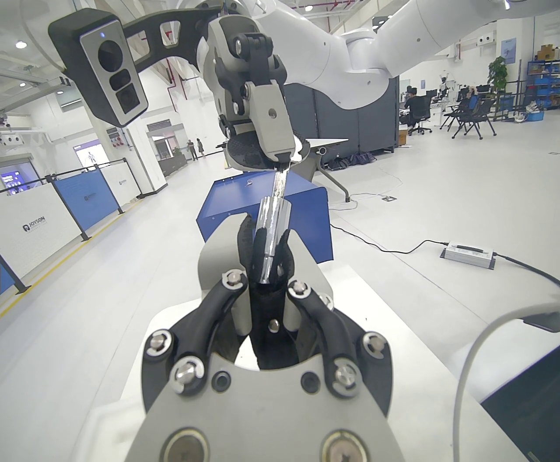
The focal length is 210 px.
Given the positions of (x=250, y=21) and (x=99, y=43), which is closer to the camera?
(x=99, y=43)

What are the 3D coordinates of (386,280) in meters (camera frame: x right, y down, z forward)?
(0.782, 0.302, 1.361)

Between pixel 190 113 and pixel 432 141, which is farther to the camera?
pixel 190 113

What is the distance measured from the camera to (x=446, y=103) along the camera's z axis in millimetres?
5474

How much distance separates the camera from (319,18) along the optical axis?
19.052ft

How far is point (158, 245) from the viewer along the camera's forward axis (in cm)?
265.5

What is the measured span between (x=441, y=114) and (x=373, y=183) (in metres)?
4.792

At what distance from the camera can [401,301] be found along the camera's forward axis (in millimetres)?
1193

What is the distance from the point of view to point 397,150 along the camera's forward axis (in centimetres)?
457.1

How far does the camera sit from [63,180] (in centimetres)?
331.6

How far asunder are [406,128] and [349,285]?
20.317 ft

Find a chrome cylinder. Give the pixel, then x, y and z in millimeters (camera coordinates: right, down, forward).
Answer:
(271, 236), at (2, 1, 115)

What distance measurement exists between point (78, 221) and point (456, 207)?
212.63 inches

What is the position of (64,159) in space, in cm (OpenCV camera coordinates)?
(-524.7, -195.2, 503.5)

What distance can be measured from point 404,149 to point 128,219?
19.695 feet

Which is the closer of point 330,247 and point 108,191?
point 330,247

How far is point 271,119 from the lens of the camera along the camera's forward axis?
0.132 meters

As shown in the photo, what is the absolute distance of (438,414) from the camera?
0.893 feet
